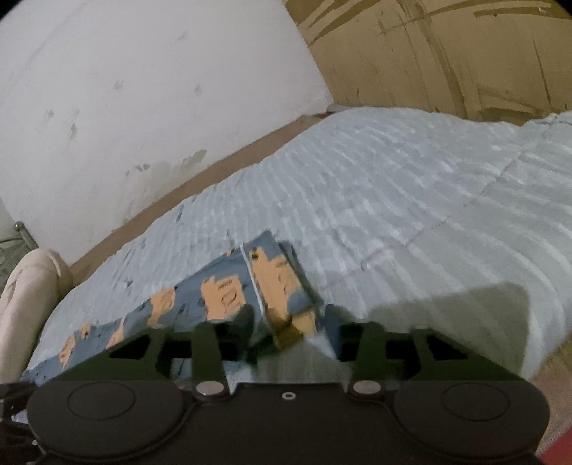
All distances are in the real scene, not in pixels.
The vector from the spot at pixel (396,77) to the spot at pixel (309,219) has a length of 616 millimetres.
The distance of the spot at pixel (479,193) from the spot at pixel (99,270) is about 827 millimetres.
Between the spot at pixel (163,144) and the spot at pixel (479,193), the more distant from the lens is the spot at pixel (163,144).
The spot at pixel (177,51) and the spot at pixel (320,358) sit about 1478 millimetres from each other.
